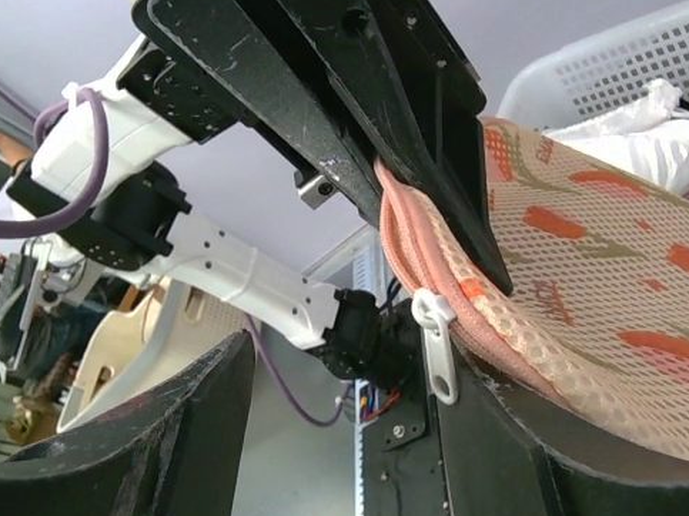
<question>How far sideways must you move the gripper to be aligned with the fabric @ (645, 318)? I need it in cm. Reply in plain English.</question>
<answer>In the left-right direction, the fabric @ (645, 318) is displaced from the claw by 7.9 cm to the right.</answer>
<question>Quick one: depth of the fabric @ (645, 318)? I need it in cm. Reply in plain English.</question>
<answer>In this image, the depth of the fabric @ (645, 318) is roughly 14.6 cm.</answer>
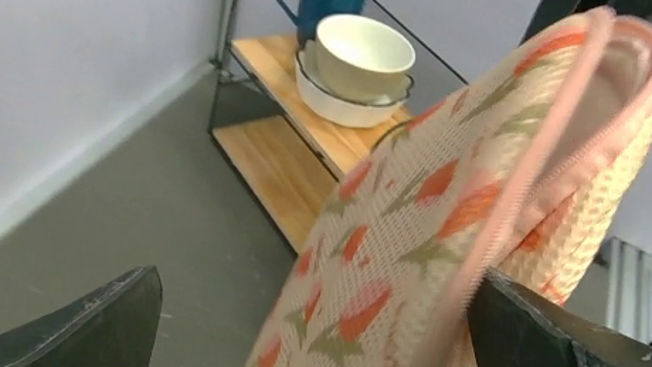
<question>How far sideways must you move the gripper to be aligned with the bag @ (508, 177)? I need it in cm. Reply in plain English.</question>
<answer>In the left-right direction, the bag is displaced from the claw by 4.9 cm to the right.</answer>
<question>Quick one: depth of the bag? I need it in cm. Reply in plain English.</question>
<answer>In this image, the depth of the bag is roughly 13.7 cm.</answer>
